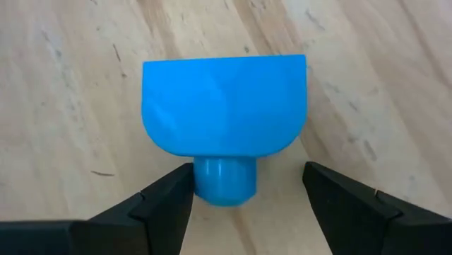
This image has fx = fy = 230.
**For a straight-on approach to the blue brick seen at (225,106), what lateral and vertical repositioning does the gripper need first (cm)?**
Left by 1.1 cm, up by 3.5 cm

